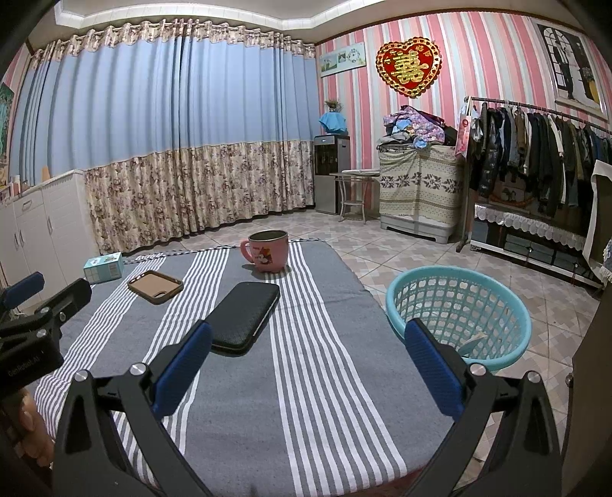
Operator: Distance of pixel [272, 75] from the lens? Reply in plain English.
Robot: Its depth is about 234 cm.
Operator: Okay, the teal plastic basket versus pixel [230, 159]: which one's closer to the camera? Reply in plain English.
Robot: The teal plastic basket is in front.
